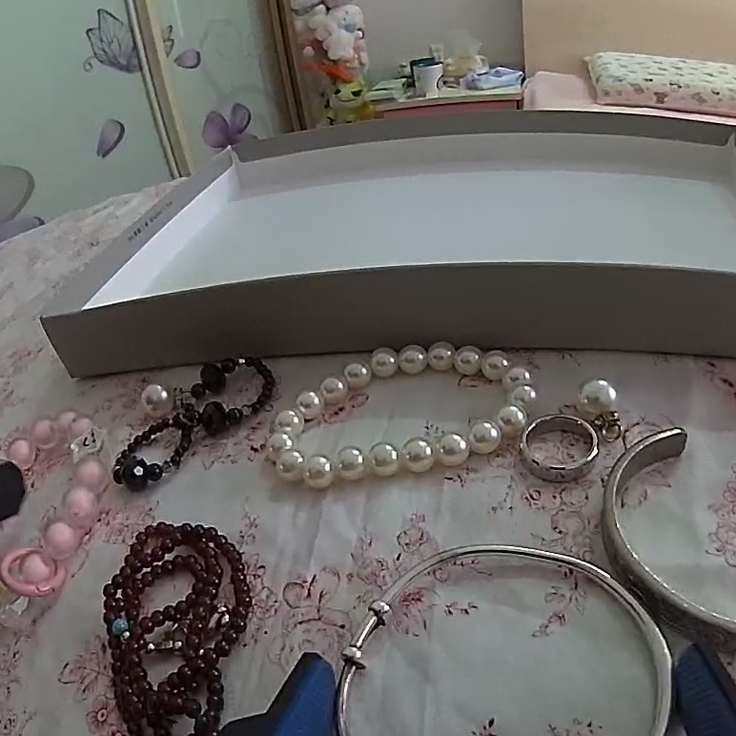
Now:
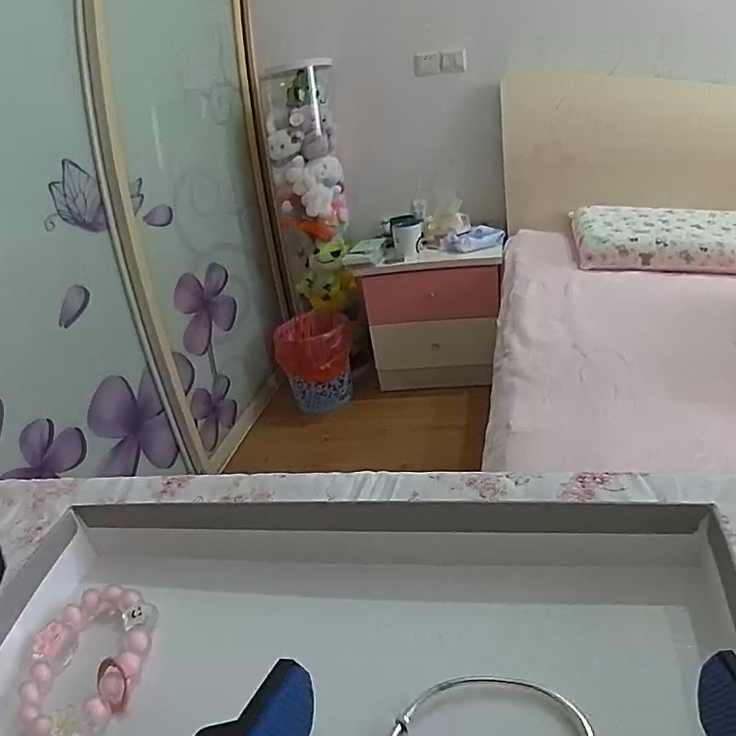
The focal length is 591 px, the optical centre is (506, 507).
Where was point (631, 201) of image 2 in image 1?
[646, 50]
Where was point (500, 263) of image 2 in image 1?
[518, 98]
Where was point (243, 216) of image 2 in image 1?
[264, 63]
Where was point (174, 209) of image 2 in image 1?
[202, 53]
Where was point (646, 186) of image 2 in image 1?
[661, 38]
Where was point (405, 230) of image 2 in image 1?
[426, 70]
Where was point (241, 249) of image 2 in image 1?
[262, 91]
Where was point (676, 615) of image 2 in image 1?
[718, 185]
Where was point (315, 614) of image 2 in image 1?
[457, 177]
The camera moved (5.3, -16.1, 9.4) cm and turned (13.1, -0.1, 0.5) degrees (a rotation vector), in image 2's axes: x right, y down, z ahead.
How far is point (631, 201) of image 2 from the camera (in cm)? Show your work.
In image 1: (646, 50)
Lens distortion: too large to triangulate
Estimated depth ≈ 177.2 cm
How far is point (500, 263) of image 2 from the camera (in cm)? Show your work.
In image 1: (518, 98)
Lens distortion: too large to triangulate
Estimated depth ≈ 168.0 cm
